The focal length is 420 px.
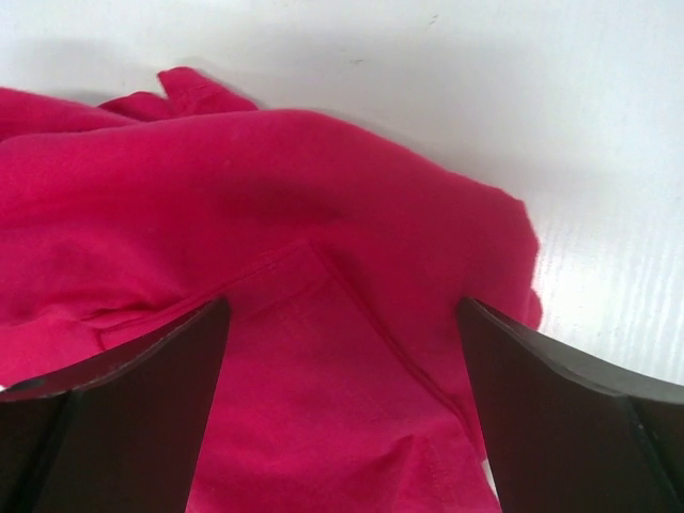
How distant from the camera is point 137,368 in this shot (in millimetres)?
87

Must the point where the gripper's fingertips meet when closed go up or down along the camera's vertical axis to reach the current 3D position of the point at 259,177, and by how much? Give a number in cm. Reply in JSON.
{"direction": "up", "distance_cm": 4.7}

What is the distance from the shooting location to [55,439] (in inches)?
2.47

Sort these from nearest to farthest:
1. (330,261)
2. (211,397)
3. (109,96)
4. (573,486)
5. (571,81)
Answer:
(573,486), (211,397), (330,261), (571,81), (109,96)

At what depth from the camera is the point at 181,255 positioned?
0.510ft

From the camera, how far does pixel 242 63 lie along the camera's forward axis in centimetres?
19.9

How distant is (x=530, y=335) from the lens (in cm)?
10.5

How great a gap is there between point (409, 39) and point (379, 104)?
0.100 ft

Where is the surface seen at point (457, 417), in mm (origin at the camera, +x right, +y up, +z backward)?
(45, -61, -164)

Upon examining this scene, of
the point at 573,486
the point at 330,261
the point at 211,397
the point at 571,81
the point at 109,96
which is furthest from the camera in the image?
the point at 109,96

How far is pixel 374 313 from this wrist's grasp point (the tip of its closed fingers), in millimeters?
17

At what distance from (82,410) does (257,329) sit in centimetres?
9.5

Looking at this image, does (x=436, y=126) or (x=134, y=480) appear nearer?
(x=134, y=480)

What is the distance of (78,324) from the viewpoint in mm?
164

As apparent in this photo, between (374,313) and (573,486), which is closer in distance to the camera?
(573,486)

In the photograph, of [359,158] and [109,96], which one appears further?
[109,96]

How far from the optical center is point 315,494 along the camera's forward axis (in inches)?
7.02

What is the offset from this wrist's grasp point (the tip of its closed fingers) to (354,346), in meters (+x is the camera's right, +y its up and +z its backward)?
(0.006, -0.015, -0.012)

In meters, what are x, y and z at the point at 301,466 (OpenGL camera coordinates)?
(-0.018, -0.087, -0.176)

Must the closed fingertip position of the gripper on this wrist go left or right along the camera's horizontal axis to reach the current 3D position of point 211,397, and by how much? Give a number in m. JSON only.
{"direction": "left", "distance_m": 0.041}

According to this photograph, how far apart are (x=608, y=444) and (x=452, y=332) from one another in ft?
0.297

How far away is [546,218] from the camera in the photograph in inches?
7.34

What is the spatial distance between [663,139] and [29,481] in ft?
0.755

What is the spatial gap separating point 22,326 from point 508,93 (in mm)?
225

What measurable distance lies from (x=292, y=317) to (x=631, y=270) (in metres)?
0.151

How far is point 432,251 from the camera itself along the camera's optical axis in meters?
0.150

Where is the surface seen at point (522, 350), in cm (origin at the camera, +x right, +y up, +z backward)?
(4.1, -2.0, -9.6)
